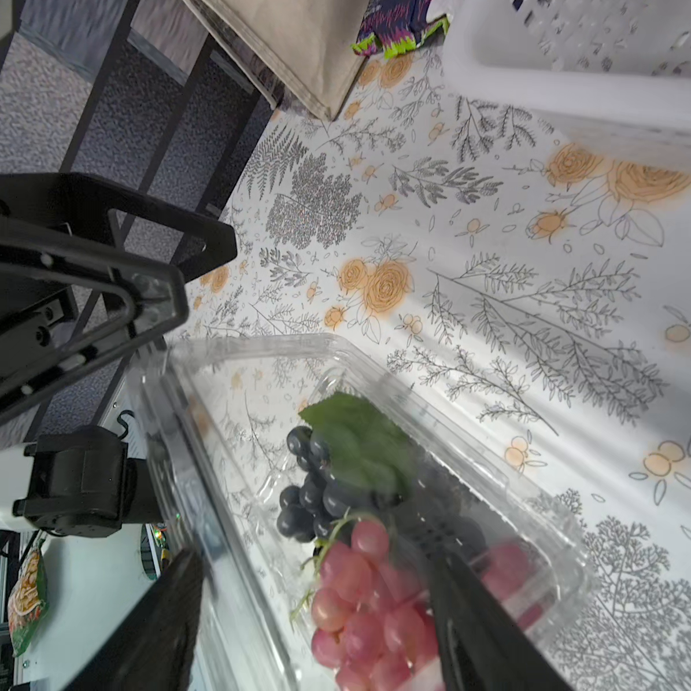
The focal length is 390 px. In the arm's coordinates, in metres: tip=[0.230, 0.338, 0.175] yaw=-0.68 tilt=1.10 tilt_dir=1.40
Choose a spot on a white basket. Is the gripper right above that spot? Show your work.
White basket: pixel (665, 89)
Going straight down, the gripper lands at: (526, 555)
Gap right in the picture: about 0.100 m
Gap up in the picture: about 0.128 m
Picture right, in the arm's axes = (cos(yaw), sin(yaw)) = (cos(-0.68), sin(-0.68)) = (0.778, -0.629)
Picture up, in the arm's axes = (-sin(yaw), cos(yaw)) = (0.629, 0.778)
Move = gap right * picture right + gap up * picture up = 0.100 * (0.778, -0.629) + 0.128 * (0.629, 0.778) = (0.158, 0.037) m
New position = tip + move = (0.230, 0.338) + (0.158, 0.037) = (0.388, 0.375) m
Length of the move = sqrt(0.158^2 + 0.037^2) = 0.162 m
Lined up (within 0.02 m)? 0.162 >= 0.02, so no
